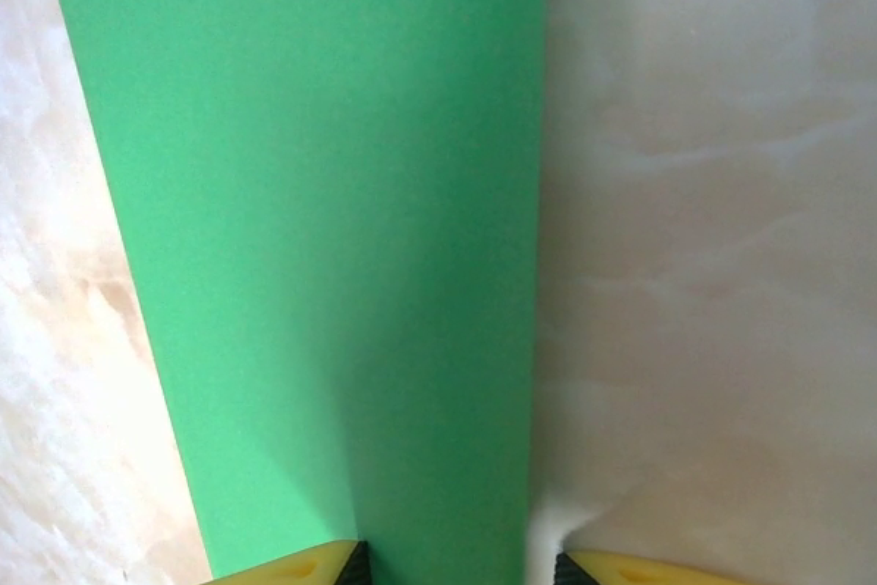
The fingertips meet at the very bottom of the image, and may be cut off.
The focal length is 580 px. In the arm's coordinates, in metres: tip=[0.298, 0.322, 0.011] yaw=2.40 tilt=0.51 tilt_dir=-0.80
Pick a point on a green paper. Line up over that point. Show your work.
Green paper: at (320, 156)
Spot straight below the gripper: (473, 567)
Error right in the image ≈ -0.021 m
Error up in the image ≈ 0.063 m
Image right, in the arm's axes = (cos(yaw), sin(yaw)) = (cos(2.40), sin(2.40)) = (-0.737, 0.675)
Image up, in the arm's axes = (-sin(yaw), cos(yaw)) = (-0.675, -0.737)
Move = error right × image right + error up × image up = -0.021 × (-0.737, 0.675) + 0.063 × (-0.675, -0.737) = (-0.027, -0.061) m
Goal = tip + move = (0.298, 0.322) + (-0.027, -0.061) = (0.271, 0.261) m
Distance to move = √((-0.027)² + (-0.061)²) = 0.067 m
Already lined up (within 0.02 m)? 0.067 ≥ 0.02, so no
